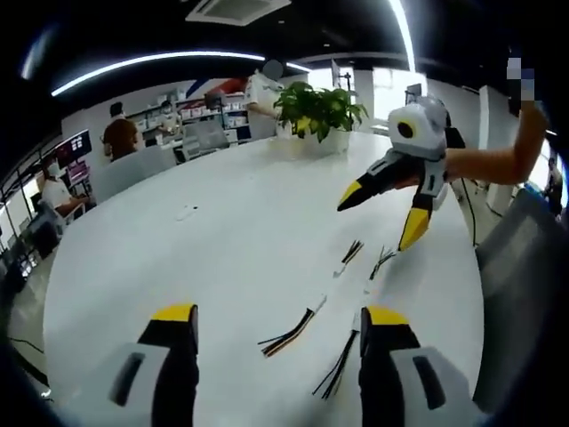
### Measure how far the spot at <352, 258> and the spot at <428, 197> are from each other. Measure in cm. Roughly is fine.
13

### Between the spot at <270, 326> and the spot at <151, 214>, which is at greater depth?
spot at <151, 214>

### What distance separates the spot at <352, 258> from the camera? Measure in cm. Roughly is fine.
25

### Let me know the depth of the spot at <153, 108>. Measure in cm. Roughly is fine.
317

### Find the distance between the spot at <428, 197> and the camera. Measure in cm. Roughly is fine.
17

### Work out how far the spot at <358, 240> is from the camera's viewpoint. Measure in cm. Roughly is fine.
28

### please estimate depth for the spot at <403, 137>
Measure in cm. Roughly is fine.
19

